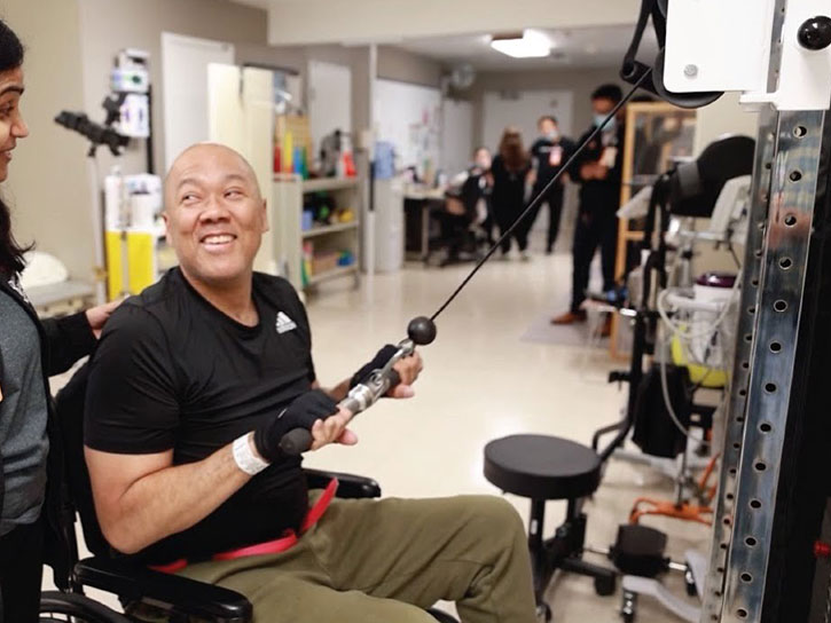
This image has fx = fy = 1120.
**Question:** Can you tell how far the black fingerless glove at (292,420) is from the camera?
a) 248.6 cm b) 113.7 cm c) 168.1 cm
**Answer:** c

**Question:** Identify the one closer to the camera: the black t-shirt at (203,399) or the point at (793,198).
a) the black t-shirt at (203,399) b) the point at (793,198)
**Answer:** b

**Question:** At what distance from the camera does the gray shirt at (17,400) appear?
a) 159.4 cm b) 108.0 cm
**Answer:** a

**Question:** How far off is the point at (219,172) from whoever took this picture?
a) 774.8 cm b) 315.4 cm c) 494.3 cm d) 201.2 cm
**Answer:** d

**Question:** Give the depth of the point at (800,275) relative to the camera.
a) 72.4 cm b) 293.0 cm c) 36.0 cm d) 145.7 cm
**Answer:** d

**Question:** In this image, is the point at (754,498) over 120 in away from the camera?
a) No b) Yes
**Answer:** a

